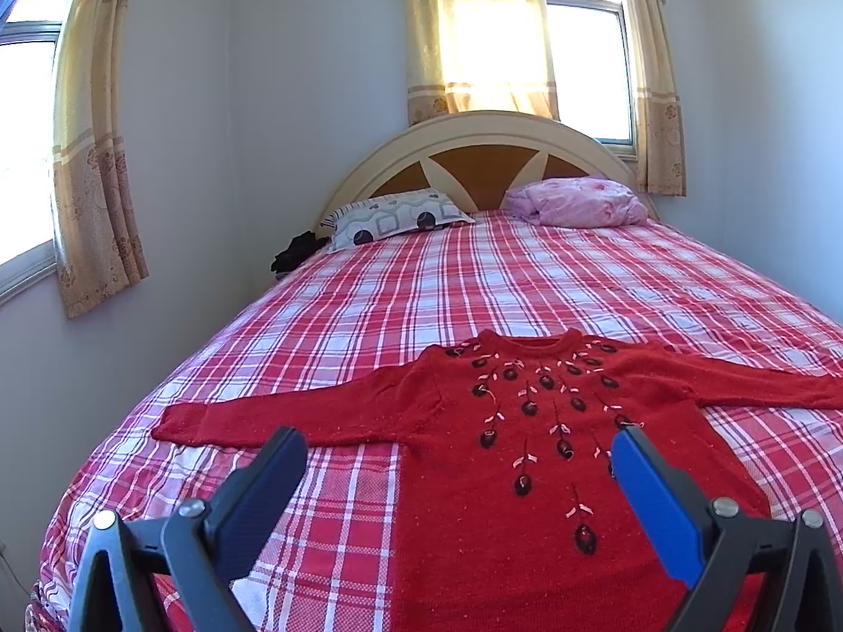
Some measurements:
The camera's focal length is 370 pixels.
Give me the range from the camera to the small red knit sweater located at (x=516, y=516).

298 millimeters.

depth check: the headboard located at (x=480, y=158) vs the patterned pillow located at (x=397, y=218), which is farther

The headboard.

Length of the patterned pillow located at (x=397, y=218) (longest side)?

526 millimeters.

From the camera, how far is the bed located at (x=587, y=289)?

803 millimeters.

